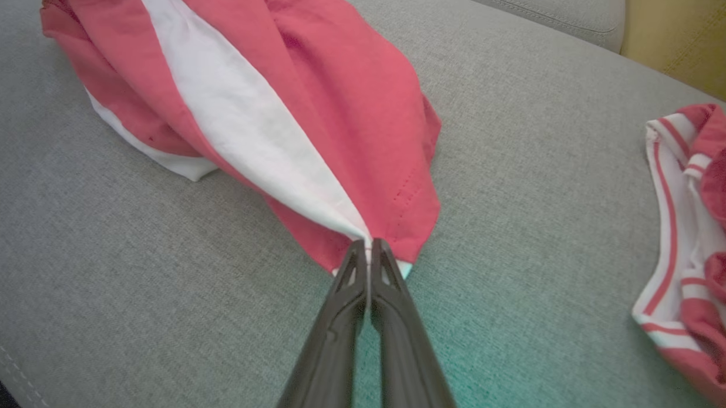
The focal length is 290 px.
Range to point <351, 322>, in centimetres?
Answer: 6.9 cm.
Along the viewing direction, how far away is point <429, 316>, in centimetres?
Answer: 11.7 cm.
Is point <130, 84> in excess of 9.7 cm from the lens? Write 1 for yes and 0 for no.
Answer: 1
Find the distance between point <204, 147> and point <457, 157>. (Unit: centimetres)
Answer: 12.5 cm.
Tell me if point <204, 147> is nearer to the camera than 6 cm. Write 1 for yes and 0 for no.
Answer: 0
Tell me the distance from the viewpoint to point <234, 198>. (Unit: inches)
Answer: 5.7 in.
